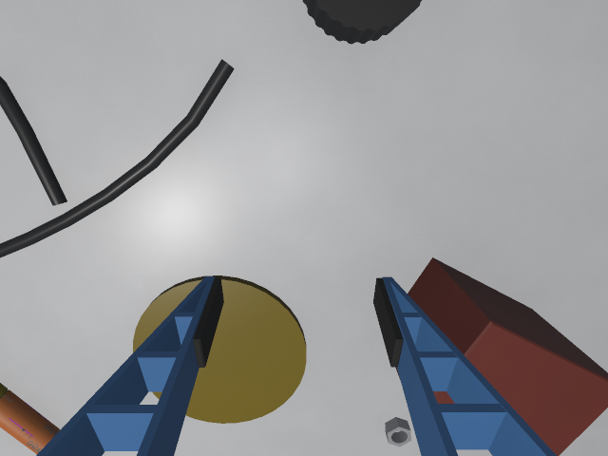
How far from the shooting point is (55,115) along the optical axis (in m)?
0.144

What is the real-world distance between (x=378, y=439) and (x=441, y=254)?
0.118m

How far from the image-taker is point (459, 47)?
0.449ft

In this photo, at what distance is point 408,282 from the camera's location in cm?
16.9

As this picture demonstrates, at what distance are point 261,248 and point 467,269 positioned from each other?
10.0 cm

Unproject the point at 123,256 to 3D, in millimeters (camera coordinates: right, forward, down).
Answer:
(-85, 164, 14)

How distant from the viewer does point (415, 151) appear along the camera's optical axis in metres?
0.149

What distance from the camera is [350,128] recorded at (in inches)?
5.76

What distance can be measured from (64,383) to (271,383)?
0.112 m

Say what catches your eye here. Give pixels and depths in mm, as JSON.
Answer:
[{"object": "block", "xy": [515, 354], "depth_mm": 118}, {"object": "coaster", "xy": [240, 351], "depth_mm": 176}, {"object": "nut", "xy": [399, 435], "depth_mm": 197}]

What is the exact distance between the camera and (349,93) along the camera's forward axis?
0.465ft

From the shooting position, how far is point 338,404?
7.58 inches

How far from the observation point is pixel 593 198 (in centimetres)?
15.7

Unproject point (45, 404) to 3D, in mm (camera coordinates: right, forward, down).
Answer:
(-143, 191, 97)

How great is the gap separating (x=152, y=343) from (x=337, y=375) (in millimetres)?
114

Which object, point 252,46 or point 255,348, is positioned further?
point 255,348

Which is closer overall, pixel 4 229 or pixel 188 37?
pixel 188 37
